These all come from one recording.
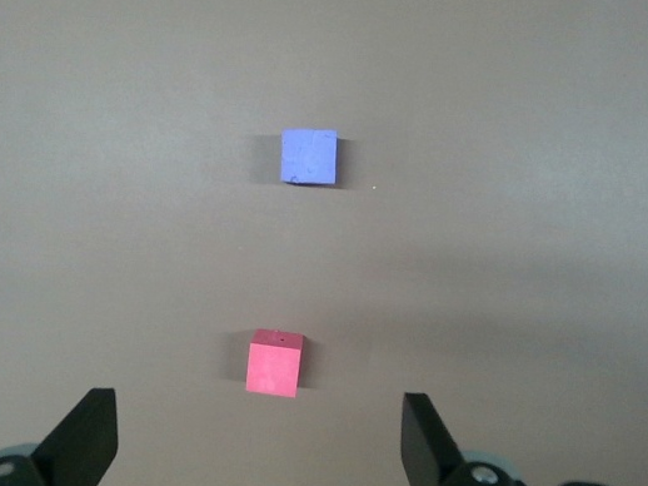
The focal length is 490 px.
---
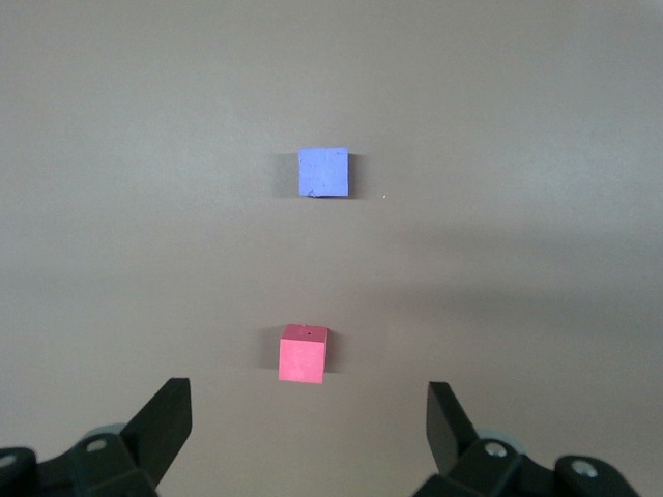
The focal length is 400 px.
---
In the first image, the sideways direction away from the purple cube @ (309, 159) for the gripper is left.
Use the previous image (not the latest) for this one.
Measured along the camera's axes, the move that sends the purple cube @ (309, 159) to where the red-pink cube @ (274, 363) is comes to 4.0 cm to the left, 23.5 cm down and 2.1 cm forward.
